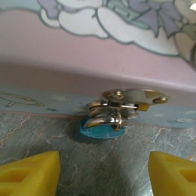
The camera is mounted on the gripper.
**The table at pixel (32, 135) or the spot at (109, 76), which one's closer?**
the spot at (109, 76)

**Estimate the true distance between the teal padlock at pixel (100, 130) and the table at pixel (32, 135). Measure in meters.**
around 0.044 m

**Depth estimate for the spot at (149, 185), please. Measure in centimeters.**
around 10.9 cm

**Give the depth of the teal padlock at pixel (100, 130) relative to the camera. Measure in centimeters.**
around 8.4 cm

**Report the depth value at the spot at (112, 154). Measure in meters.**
around 0.109 m

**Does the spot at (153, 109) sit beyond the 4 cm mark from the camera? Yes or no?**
yes

